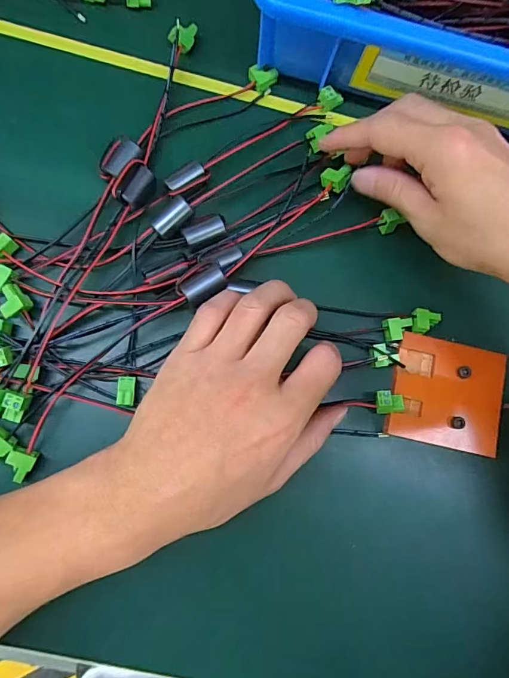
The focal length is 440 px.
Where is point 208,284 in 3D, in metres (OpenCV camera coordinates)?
(-0.029, -0.034, 0.271)

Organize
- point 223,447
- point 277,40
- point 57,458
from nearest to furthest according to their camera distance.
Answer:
point 223,447
point 57,458
point 277,40

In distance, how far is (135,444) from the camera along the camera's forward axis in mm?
235

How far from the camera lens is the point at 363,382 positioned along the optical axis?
304 mm

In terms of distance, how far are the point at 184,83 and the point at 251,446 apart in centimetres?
27.0

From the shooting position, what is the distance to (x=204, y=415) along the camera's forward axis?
22.8cm

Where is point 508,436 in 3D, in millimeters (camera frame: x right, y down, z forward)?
(169, 65, 292)

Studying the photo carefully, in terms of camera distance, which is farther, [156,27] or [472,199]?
[156,27]

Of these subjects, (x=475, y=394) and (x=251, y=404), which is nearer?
(x=251, y=404)

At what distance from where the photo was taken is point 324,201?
31.1 cm

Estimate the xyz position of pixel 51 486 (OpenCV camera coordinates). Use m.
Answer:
(-0.107, 0.078, 0.231)

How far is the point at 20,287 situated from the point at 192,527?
182 millimetres

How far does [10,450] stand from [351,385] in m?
0.220

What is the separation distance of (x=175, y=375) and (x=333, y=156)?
0.202 meters

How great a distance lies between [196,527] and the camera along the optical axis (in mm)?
235

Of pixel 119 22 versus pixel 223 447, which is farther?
pixel 119 22

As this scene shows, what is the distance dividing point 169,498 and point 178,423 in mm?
38

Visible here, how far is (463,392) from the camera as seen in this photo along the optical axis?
29.8 cm

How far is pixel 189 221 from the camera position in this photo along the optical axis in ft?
0.967

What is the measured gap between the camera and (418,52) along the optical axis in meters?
0.282

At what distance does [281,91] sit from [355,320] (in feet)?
0.594

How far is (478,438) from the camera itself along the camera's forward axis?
0.964ft

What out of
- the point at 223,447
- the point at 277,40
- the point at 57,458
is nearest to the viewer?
the point at 223,447
